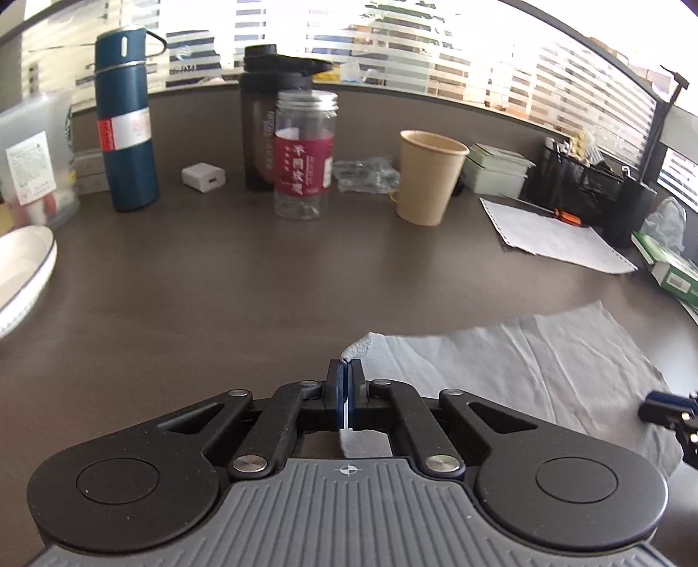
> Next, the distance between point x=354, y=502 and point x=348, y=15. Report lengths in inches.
approx 20.0 inches
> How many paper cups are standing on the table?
Just one
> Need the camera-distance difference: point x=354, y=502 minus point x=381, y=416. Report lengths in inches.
Approximately -1.9 inches.
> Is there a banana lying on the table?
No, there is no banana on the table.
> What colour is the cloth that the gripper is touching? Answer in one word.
Grey
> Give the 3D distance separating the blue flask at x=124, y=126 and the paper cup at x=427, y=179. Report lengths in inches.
13.6 inches or so.
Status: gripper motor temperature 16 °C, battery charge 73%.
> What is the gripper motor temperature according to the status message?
The gripper motor temperature is 16 °C.
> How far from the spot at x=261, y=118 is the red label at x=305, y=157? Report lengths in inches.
About 3.7 inches apart.
